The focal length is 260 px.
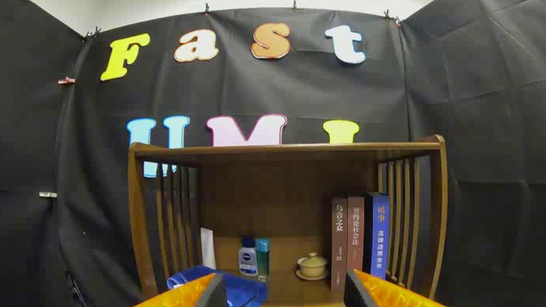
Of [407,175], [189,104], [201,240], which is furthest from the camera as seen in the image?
[189,104]

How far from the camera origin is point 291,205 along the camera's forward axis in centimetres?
71.5

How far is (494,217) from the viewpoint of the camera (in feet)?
2.08

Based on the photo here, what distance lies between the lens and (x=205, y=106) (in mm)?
1103

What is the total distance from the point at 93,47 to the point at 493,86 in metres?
2.03

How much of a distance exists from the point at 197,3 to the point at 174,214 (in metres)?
1.40

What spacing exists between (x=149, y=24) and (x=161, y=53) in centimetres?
31.1

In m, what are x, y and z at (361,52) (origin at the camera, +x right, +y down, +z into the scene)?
(0.438, -0.596, 1.161)

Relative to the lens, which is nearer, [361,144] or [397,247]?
[361,144]

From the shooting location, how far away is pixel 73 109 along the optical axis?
1.08 metres

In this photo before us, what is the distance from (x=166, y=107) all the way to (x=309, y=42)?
77.0 cm

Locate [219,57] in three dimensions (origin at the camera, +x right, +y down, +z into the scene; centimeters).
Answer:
(-26.1, -53.0, 114.7)

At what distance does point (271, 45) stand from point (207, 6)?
52.6 centimetres

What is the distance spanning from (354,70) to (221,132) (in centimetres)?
70.6

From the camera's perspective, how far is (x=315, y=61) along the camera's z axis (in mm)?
1144

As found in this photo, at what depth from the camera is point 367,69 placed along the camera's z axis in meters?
1.14

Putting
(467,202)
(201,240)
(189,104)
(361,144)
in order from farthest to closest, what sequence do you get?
(189,104) > (467,202) > (201,240) > (361,144)

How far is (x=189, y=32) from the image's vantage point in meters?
1.18

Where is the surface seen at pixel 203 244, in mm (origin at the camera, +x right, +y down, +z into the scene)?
(-192, 279, 641)

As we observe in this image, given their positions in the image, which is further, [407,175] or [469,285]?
[469,285]

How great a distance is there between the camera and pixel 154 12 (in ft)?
4.06

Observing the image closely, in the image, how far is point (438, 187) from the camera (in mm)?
382

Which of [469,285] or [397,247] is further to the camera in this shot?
[469,285]
